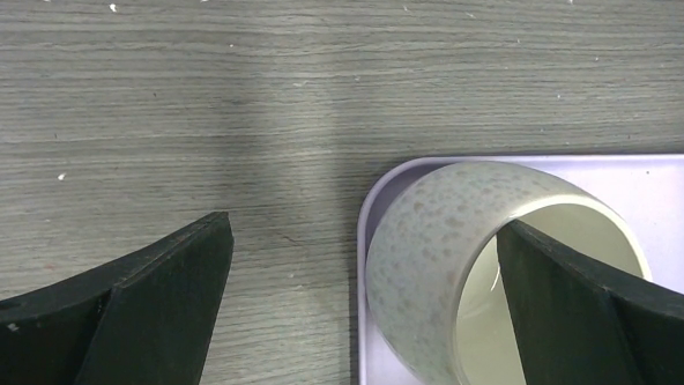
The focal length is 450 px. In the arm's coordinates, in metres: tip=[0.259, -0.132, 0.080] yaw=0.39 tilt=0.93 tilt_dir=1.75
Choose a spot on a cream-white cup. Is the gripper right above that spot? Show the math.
Cream-white cup: pixel (437, 303)
Spot straight below the gripper: (325, 210)
Offset right in the picture ≈ 0.019 m
Offset up in the picture ≈ -0.023 m
Picture right, in the arm's axes = (cos(yaw), sin(yaw)) = (cos(0.39), sin(0.39)) = (0.925, 0.380)
Picture up, in the arm's axes = (-sin(yaw), cos(yaw)) = (-0.380, 0.925)
Move = offset right × picture right + offset up × picture up = 0.019 × (0.925, 0.380) + (-0.023) × (-0.380, 0.925) = (0.026, -0.014) m
New position = tip + move = (0.259, -0.132) + (0.026, -0.014) = (0.285, -0.146) m
Distance to move = √(0.026² + (-0.014)²) = 0.030 m
Lined up (within 0.02 m)? 0.030 ≥ 0.02, so no
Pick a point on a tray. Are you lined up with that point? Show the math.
Tray: pixel (676, 200)
Spot straight below the gripper: (325, 210)
Offset right in the picture ≈ 0.208 m
Offset up in the picture ≈ 0.004 m
Picture right, in the arm's axes = (cos(yaw), sin(yaw)) = (cos(0.39), sin(0.39)) = (0.925, 0.380)
Picture up, in the arm's axes = (-sin(yaw), cos(yaw)) = (-0.380, 0.925)
Move = offset right × picture right + offset up × picture up = 0.208 × (0.925, 0.380) + 0.004 × (-0.380, 0.925) = (0.191, 0.083) m
New position = tip + move = (0.259, -0.132) + (0.191, 0.083) = (0.450, -0.049) m
Distance to move = √(0.191² + 0.083²) = 0.208 m
Lined up (within 0.02 m)? 0.208 ≥ 0.02, so no
